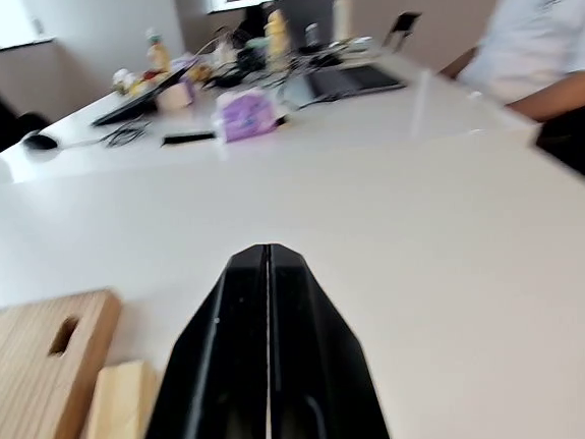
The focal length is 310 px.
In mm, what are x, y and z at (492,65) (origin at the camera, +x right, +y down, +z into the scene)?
(600, -460, 993)

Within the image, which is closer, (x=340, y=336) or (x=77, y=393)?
(x=340, y=336)

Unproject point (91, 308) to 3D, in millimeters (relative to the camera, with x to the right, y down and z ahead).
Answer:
(-179, 79, 262)

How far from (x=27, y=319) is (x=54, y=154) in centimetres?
60.1

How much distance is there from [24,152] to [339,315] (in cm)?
97.1

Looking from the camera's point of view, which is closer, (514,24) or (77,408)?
(77,408)

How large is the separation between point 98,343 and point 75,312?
0.039m

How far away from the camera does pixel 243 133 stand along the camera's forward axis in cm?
65.5

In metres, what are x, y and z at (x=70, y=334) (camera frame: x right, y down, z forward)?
(-0.189, 0.098, 0.249)

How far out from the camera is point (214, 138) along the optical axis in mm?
685

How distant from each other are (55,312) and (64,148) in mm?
636

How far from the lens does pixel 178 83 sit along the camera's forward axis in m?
0.929

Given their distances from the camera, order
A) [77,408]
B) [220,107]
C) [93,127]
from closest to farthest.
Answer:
[77,408], [220,107], [93,127]

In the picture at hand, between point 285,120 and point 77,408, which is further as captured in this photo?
point 285,120

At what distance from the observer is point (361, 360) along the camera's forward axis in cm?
6.2

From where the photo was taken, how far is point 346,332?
6.6 cm

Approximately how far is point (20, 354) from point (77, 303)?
0.056 m

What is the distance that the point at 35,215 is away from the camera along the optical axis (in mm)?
463

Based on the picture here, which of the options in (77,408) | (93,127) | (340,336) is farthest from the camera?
(93,127)

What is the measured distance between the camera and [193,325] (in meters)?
0.065

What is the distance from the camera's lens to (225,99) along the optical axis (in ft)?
2.146

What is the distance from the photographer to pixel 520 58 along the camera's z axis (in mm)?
925
